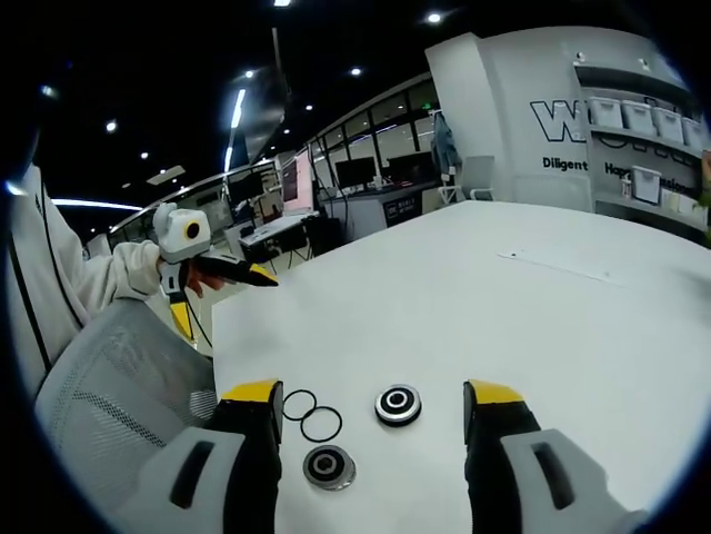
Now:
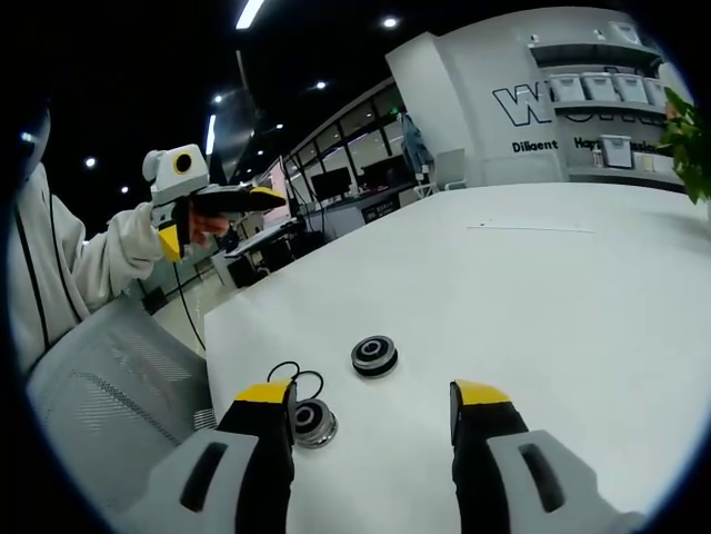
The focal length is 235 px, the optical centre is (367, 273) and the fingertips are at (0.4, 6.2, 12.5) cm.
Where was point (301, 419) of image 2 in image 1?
[322, 467]
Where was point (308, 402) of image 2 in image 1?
[328, 447]
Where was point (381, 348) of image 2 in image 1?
[407, 402]
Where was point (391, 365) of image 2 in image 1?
[415, 418]
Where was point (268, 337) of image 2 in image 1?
[278, 345]
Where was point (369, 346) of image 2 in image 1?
[395, 397]
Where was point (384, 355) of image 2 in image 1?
[410, 409]
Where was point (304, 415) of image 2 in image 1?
[325, 463]
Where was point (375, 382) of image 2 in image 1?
[397, 433]
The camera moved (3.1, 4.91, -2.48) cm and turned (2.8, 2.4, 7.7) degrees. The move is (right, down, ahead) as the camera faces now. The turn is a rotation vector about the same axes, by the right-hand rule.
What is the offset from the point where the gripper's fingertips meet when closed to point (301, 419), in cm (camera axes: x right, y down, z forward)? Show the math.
In image 1: (322, 467)
Lens distortion: too large to triangulate
Depth by eye: about 15.0 cm
Right of the camera: about -5.1 cm
Down from the camera: about 11.3 cm
From the fingertips = (right, down, depth) - fingertips = (-5.1, 11.3, 15.0) - (0.4, 6.2, 12.5) = (-5.5, 5.1, 2.5) cm
If I closed now, would that point be between the fingertips? no
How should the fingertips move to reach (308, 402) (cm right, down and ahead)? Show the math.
In image 1: (328, 447)
Lens distortion: too large to triangulate
Depth by eye: about 16.8 cm
Right of the camera: about -4.9 cm
Down from the camera: about 10.6 cm
From the fingertips = (right, down, depth) - fingertips = (-4.9, 10.6, 16.8) - (0.4, 6.2, 12.5) = (-5.3, 4.4, 4.3) cm
If I closed now, would that point be between the fingertips? no
